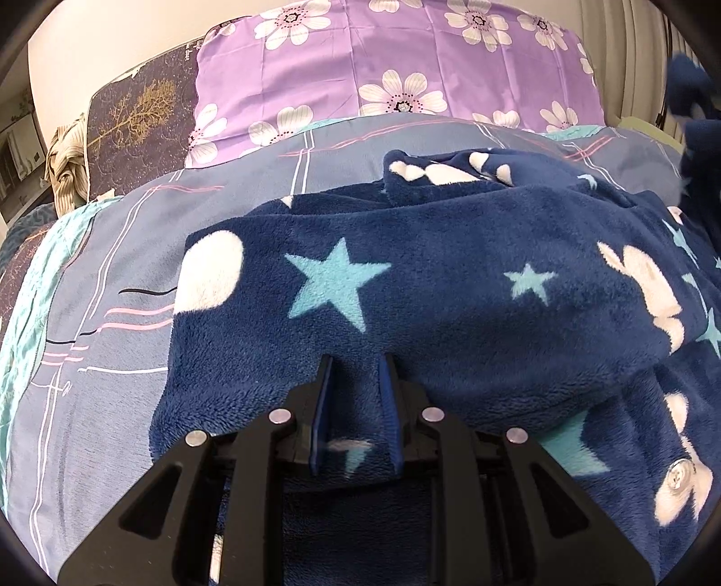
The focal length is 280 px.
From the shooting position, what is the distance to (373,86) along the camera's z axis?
23.40 inches

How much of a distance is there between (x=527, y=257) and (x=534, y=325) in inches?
1.51

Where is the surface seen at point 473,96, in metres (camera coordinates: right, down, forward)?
(0.328, -0.564, 0.600)

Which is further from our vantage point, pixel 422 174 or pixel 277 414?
pixel 422 174

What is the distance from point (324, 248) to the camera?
148 millimetres

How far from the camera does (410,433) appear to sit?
7.8 centimetres

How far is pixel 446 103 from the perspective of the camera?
60.7 cm

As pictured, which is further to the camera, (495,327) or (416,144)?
(416,144)

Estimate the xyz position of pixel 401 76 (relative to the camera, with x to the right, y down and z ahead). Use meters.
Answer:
(0.115, -0.600, 0.587)

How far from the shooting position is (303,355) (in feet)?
0.373

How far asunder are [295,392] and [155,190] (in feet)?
1.680

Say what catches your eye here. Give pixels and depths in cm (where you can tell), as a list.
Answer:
- blue-grey striped sheet (112, 270)
- purple floral pillow (383, 67): 57.5 cm
- gold tree (139, 117)
- navy fleece garment (451, 280): 12.5 cm
- striped cloth (67, 166)

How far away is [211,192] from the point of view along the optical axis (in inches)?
14.36

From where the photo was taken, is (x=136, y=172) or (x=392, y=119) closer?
(x=392, y=119)

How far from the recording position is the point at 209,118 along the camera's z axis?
582 millimetres

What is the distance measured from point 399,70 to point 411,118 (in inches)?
13.14

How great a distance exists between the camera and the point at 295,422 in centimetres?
7.9

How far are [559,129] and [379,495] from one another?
1.042 meters
